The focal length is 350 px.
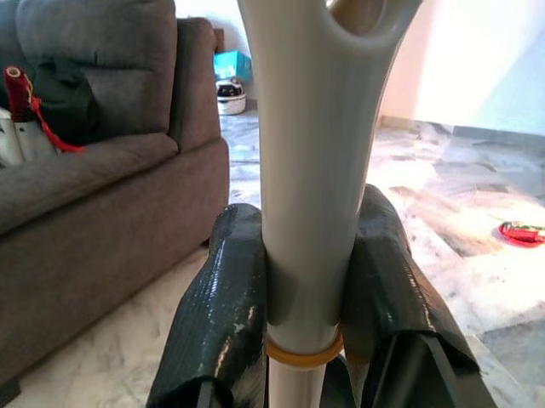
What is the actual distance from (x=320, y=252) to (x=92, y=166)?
2.863 feet

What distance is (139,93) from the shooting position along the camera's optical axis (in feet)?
2.920

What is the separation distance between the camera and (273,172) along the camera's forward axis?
2.56 inches

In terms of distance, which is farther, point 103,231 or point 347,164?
point 103,231

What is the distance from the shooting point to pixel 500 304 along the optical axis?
1017 mm

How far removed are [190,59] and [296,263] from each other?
100.2cm

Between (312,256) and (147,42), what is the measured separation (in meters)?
0.944

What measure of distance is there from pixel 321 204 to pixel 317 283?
21 mm

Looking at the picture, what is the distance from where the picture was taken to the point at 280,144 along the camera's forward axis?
0.062 metres

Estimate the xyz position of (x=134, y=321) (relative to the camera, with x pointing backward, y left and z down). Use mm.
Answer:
(-1023, 410, 358)

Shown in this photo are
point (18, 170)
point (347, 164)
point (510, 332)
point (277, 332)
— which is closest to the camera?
point (347, 164)

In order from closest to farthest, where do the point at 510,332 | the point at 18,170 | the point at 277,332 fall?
1. the point at 277,332
2. the point at 18,170
3. the point at 510,332

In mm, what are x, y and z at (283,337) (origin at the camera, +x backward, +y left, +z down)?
(-89, -3, 35)

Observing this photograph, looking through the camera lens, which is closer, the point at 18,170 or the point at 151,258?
the point at 18,170

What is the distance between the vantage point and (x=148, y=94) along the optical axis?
0.897 metres

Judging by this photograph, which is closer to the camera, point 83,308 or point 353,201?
point 353,201

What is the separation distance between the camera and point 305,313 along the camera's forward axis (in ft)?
0.267

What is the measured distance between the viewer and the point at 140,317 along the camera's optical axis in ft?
3.396

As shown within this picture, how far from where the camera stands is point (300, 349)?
0.090 meters

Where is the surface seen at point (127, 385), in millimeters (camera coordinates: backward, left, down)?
(-854, 362, 459)

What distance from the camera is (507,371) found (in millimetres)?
846

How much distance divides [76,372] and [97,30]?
2.900 ft

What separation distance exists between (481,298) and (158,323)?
3.196ft
